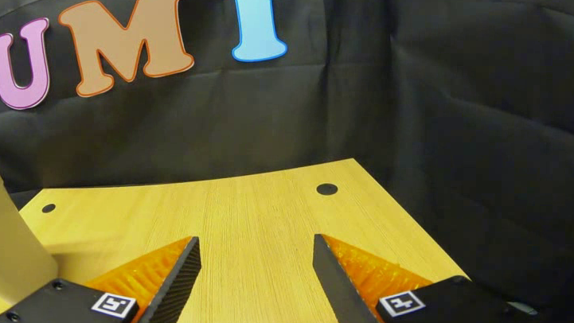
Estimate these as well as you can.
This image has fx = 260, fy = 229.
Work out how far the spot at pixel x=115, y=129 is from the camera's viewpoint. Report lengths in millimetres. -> 602
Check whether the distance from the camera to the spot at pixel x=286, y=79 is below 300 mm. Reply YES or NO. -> NO
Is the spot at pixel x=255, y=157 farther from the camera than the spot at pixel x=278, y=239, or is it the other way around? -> spot at pixel x=255, y=157
